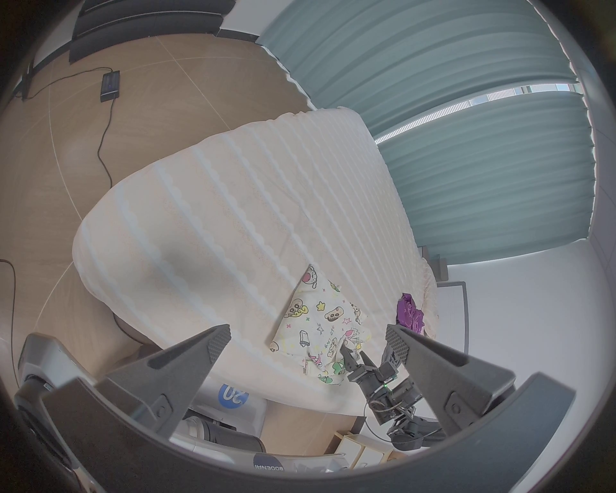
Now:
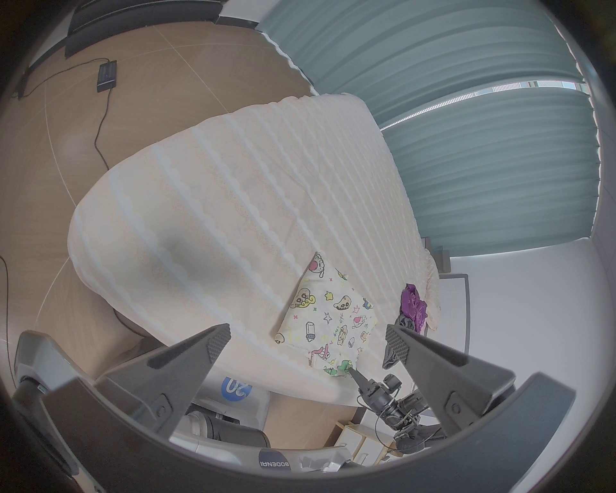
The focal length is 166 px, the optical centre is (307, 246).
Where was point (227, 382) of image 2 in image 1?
[224, 389]
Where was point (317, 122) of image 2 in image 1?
[312, 139]
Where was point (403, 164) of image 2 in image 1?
[399, 175]
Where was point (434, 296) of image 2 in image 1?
[432, 305]
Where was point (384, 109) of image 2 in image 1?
[380, 122]
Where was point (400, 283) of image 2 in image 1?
[396, 293]
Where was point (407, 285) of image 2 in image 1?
[403, 294]
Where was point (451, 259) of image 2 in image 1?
[449, 267]
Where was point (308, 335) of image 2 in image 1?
[302, 342]
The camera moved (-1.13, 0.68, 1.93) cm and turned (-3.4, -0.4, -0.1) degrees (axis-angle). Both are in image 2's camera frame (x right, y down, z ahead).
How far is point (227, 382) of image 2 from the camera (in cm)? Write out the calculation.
Match in image 1: (224, 389)
Lens distortion: too large to triangulate
Depth by eye ≈ 33.2 cm
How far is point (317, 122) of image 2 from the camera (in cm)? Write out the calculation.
Match in image 1: (312, 139)
Lens distortion: too large to triangulate
Depth by eye ≈ 45.9 cm
